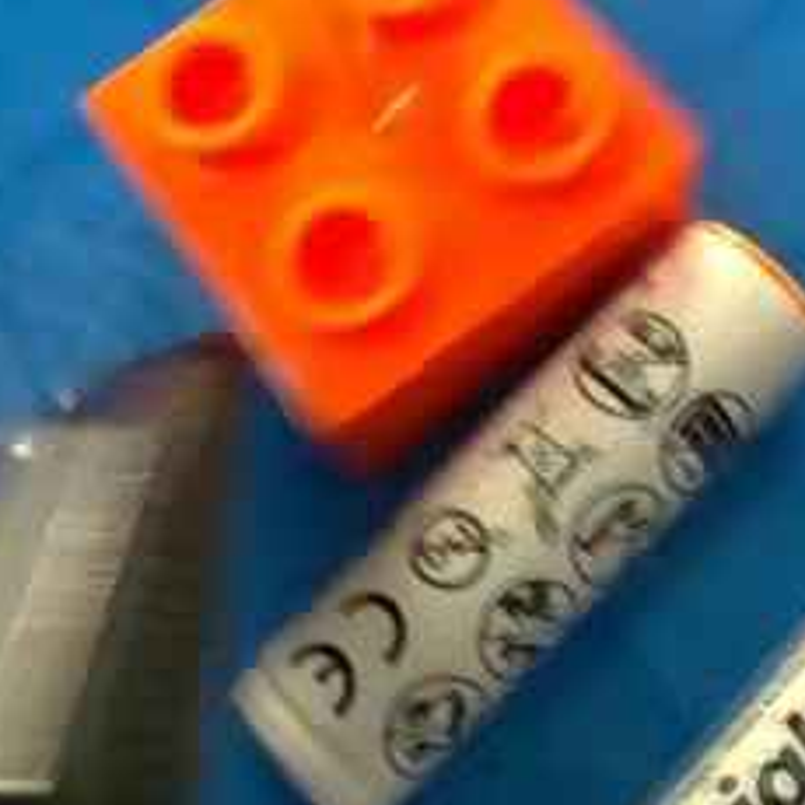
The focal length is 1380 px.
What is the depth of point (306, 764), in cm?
9.7
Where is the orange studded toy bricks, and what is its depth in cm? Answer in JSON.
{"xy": [386, 148], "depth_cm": 9.9}
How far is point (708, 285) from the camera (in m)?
0.101
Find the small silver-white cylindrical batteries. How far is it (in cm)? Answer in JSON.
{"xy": [537, 516], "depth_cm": 9.9}
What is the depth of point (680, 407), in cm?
10.0
